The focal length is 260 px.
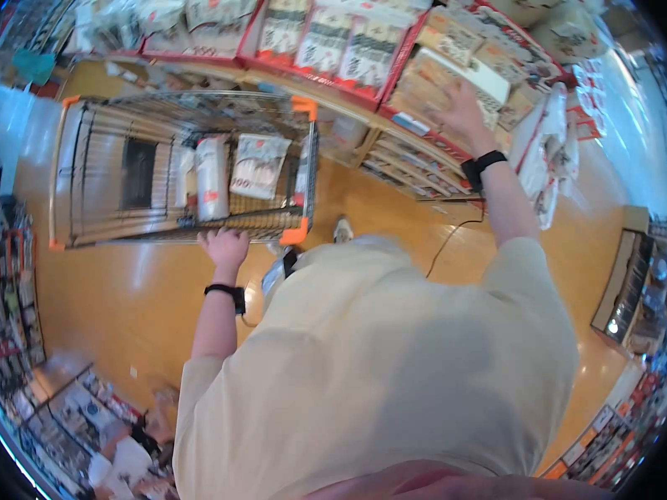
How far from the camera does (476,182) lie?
46.0 centimetres

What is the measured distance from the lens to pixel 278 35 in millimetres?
483

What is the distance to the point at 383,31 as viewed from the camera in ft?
1.409

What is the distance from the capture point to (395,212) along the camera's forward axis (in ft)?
4.549

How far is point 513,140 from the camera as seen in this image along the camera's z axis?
541 mm

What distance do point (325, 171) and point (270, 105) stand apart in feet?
1.743

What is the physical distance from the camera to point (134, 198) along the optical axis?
72.4cm

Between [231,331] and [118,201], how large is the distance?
677mm

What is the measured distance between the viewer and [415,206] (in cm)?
133.9

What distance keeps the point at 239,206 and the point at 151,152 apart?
453mm

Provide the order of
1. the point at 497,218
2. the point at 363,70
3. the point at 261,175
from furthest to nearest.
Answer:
the point at 261,175 > the point at 363,70 > the point at 497,218

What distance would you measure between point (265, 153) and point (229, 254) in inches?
20.95

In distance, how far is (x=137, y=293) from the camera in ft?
5.056

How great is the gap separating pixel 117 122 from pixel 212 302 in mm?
757

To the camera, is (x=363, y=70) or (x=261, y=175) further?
(x=261, y=175)

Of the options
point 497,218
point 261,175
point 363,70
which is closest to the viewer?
point 497,218

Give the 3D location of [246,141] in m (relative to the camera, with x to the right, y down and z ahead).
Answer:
(-0.348, -0.437, 0.925)

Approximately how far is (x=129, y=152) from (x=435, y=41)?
102.9 cm

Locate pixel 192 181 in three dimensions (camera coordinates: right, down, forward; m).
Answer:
(-0.571, -0.277, 0.902)

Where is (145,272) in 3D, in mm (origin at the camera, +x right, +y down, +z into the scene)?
(-1349, 181, 1488)

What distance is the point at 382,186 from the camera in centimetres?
136.3
